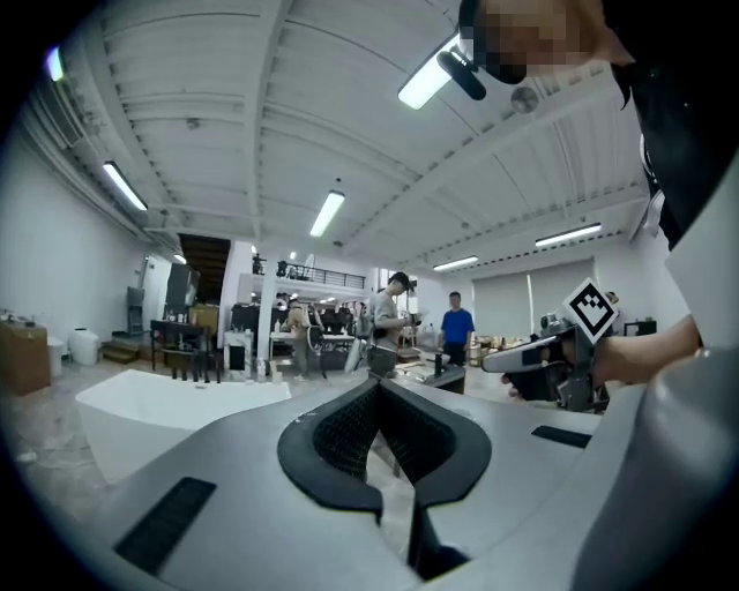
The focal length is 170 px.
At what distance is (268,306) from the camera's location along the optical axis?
124.08 inches

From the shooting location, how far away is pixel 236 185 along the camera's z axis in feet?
5.918

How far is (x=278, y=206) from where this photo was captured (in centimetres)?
241.0

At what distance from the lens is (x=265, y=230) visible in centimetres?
319.8

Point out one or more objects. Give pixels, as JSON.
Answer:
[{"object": "railed mezzanine", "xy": [306, 275]}, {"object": "white ribbed ceiling", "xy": [207, 116]}]

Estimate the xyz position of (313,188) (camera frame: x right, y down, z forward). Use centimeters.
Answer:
(-80.4, -144.1, 209.0)

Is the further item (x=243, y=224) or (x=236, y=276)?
(x=236, y=276)

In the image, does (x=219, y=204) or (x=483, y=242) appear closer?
(x=219, y=204)

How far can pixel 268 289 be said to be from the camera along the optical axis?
3.201 meters

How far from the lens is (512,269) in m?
3.880

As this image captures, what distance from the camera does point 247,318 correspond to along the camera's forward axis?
3.039m

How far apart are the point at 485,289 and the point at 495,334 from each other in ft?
4.456

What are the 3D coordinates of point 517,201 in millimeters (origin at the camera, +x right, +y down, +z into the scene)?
(2095, -1344, 1897)

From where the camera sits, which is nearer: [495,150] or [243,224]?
[495,150]

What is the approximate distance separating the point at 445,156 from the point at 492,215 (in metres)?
1.468

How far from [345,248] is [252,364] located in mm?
3057

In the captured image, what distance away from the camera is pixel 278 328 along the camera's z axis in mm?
3242

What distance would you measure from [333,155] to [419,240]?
2.480m
